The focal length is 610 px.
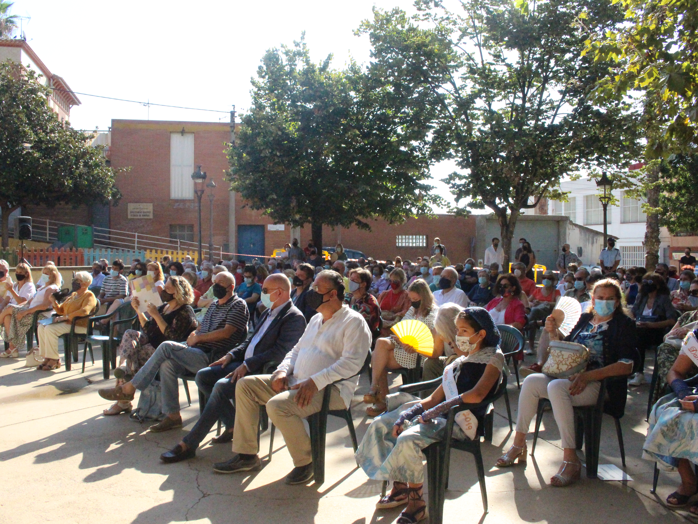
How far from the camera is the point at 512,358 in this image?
21.2 ft

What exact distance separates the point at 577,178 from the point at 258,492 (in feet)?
45.1

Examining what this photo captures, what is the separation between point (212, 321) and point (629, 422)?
3.88 m

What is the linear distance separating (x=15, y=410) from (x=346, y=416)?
383 cm

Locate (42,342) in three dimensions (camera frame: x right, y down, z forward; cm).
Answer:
(-410, 108, 815)

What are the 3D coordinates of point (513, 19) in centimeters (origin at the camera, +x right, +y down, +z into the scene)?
(344, -508, 1287)

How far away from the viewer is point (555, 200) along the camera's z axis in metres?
18.3

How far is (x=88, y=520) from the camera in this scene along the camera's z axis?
3.77 m

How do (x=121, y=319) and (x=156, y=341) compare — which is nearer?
(x=156, y=341)

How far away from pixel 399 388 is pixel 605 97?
4.14 meters

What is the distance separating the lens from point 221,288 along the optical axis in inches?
223

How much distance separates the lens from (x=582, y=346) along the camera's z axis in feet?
14.2

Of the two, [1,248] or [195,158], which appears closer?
[1,248]

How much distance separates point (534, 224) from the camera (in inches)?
1150

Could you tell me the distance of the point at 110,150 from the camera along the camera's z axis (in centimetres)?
2901

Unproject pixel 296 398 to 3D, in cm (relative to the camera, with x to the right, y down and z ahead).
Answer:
(-37, 95, 426)

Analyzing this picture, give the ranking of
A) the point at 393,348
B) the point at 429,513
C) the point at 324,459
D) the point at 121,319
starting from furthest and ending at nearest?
the point at 121,319 → the point at 393,348 → the point at 324,459 → the point at 429,513

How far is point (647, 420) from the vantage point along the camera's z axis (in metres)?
5.32

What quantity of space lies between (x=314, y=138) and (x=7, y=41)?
17387 mm

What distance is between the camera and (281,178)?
18.3 m

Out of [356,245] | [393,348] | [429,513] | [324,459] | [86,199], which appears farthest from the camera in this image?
[356,245]

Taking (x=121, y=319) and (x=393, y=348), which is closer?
(x=393, y=348)

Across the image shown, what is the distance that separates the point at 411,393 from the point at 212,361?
2056 mm
